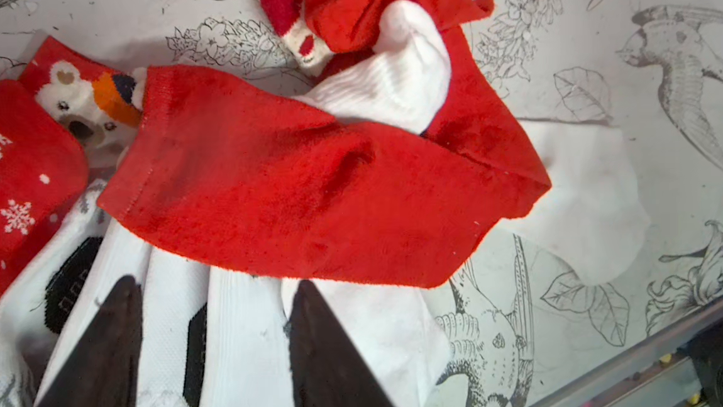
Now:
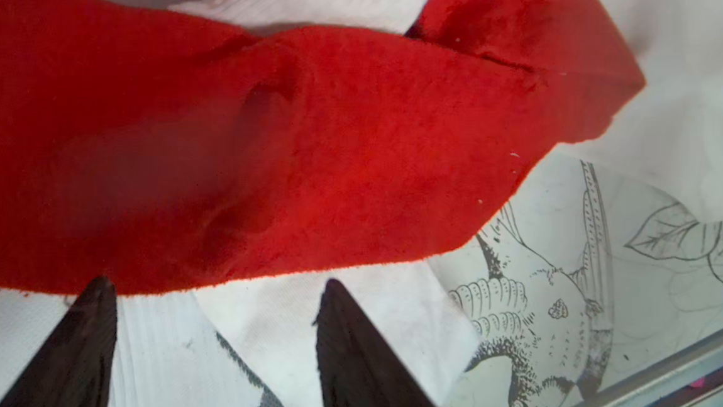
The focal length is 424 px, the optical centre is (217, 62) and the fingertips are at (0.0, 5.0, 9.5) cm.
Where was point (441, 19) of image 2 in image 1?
[437, 128]
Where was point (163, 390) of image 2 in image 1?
[246, 367]
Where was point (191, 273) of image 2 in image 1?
[297, 266]
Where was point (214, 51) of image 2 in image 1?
[319, 129]
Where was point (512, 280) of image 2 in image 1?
[470, 316]
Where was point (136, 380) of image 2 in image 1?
[229, 355]
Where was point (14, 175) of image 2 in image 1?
[204, 186]
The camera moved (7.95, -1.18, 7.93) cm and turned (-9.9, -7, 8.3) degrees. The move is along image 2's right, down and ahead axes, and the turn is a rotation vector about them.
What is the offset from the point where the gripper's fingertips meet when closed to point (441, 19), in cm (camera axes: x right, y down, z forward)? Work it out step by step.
Match in image 1: (437, 128)
Lens distortion: small
With the camera's turn undone = (437, 128) rotated by (9.9, 7, -8.3) degrees = (508, 18)
Shift in x = 508 − 441 = 67 px
Pixels from centre = 508 − 217 = 291 px
Depth = (focal length × move right − pixels from centre × move ahead) ÷ shift = (424 × 7.95 − 291 × 7.93) ÷ 67 = (3370.8 − 2307.63) ÷ 67 = 1063.17 ÷ 67 = 15.9 cm
Right of the camera = (x − centre x) × depth ÷ focal length = (441 − 217) × 15.9 ÷ 424 = 8.4 cm
Down from the camera = (y − centre y) × depth ÷ focal length = (19 − 62) × 15.9 ÷ 424 = -1.6 cm
Offset = (right, down, depth) − fingertips = (8.4, -1.6, 15.9) − (0.0, 5.0, 9.5) = (8.4, -6.6, 6.4) cm
Is that point where the fingertips would close? no
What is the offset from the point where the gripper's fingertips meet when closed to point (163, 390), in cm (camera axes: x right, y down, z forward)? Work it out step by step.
Match in image 1: (246, 367)
Lens distortion: small
With the camera's turn undone = (246, 367) rotated by (9.9, 7, -8.3) degrees = (329, 262)
Shift in x = 329 − 163 = 166 px
Pixels from centre = 329 − 217 = 112 px
Depth = (focal length × move right − pixels from centre × move ahead) ÷ shift = (424 × 7.95 − 112 × 7.93) ÷ 166 = (3370.8 − 888.16) ÷ 166 = 2482.64 ÷ 166 = 15.0 cm
Right of the camera ≈ -1.9 cm
Down from the camera ≈ 10.9 cm
Offset = (right, down, depth) − fingertips = (-1.9, 10.9, 15.0) − (0.0, 5.0, 9.5) = (-1.9, 5.9, 5.5) cm
Is that point where the fingertips would close? no
